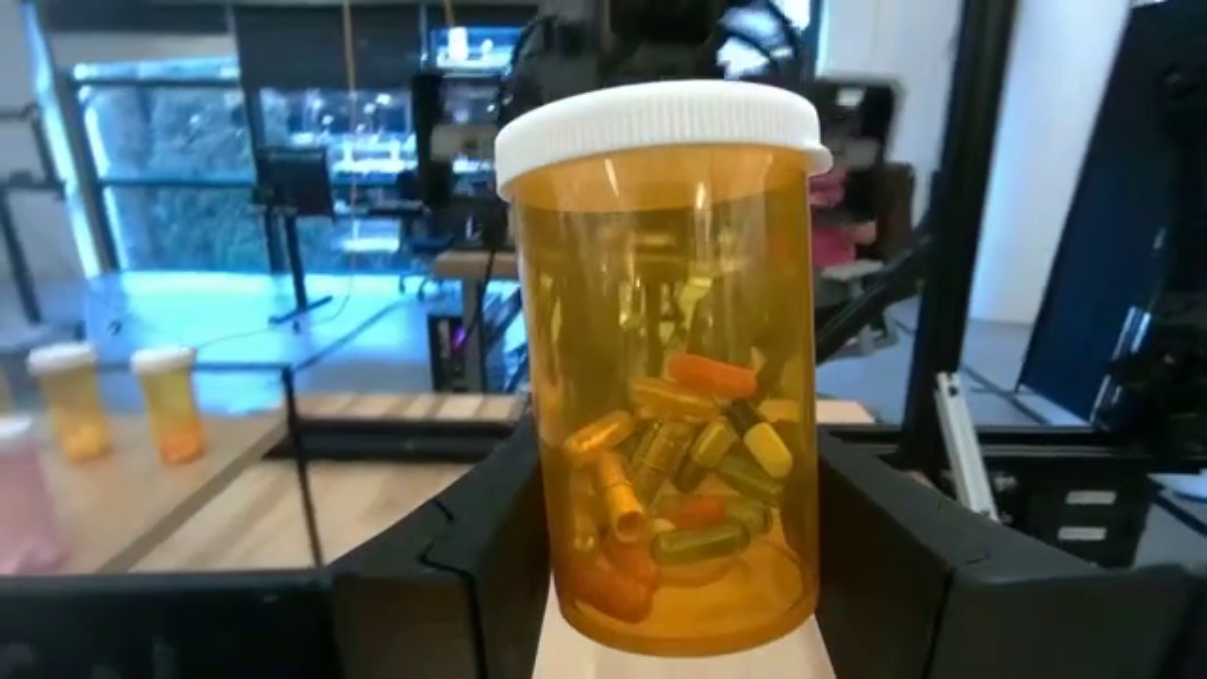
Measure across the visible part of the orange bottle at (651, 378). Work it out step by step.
Physical size ≈ 3.9 cm
Edges: (531, 379), (814, 378)
Size in pixels = √((814 - 531)² + (379 - 378)²) = 283 px
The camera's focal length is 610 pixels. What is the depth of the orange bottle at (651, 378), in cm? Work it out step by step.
Depth = focal length · physical size / size in pixels = 610 · 3.9 / 283 = 8.4 cm
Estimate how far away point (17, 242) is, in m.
3.23
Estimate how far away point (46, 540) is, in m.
0.25
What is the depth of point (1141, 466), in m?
0.60
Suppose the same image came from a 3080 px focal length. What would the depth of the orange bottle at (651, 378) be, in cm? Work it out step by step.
Depth = focal length · physical size / size in pixels = 3080 · 3.9 / 283 = 42.4 cm
